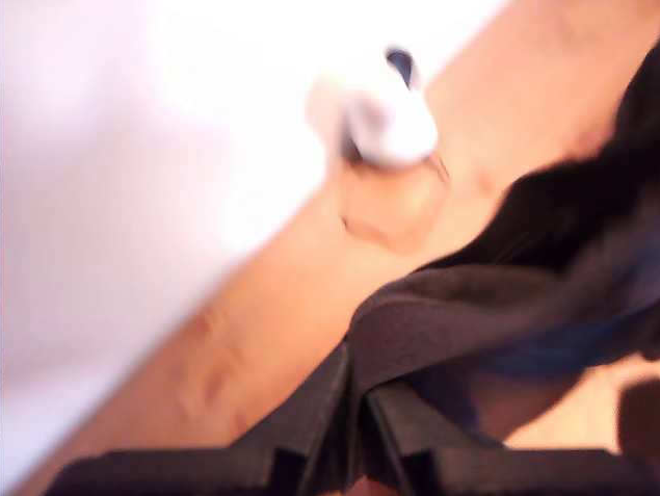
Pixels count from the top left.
(1) How far off is the point at 455,427 from whoever took this picture in inches? Roughly is fine. Just the number.
Solution: 3
(2) From the camera's point of view, is the point at 211,48 more than 30 inches away? (yes/no)
Solution: No
(3) How much is the distance from the point at 578,59 to the point at 75,312 in inches? Roughly is fine. Just the number.
Solution: 22
(4) From where this photo was taken, how far away is the point at 38,282 in inches? Roughly is fine. Just the number.
Solution: 15
(5) How far into the scene is the point at 578,59, counting from the camera in inches? Roughly is fine. Just the number.
Solution: 19
(6) For this image, is the point at 133,272 less than 30 inches away from the camera? (yes/no)
Solution: Yes
(7) How far does the point at 455,427 sit from the point at 38,282 in inches? Roughly is fine. Just the number.
Solution: 16
